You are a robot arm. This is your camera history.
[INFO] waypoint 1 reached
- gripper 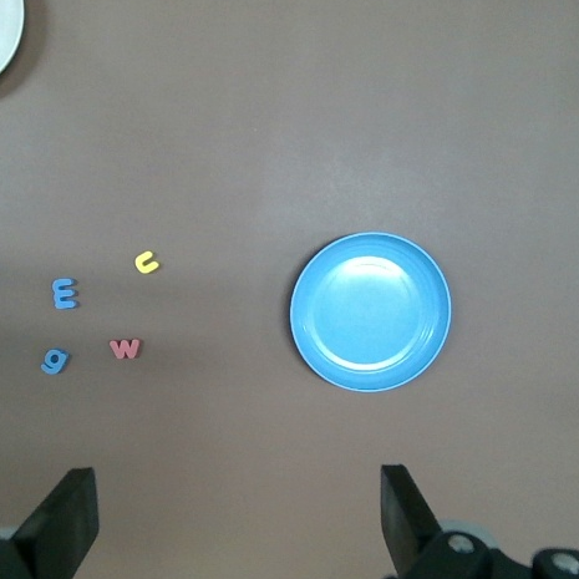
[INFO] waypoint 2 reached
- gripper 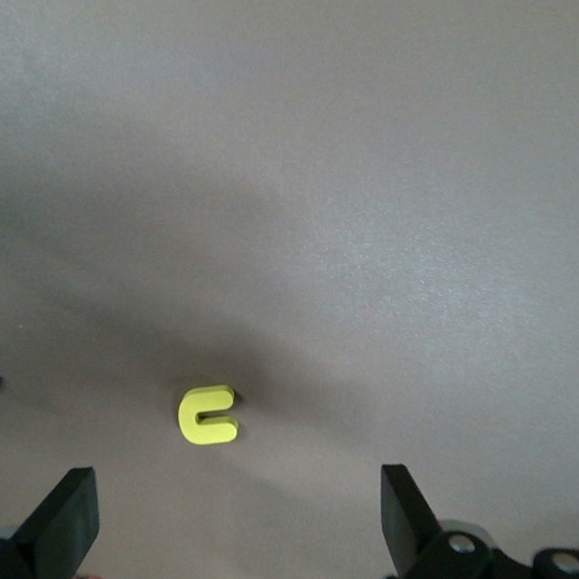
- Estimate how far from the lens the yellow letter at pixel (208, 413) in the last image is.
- about 21.2 centimetres
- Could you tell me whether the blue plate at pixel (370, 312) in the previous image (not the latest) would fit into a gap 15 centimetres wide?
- no
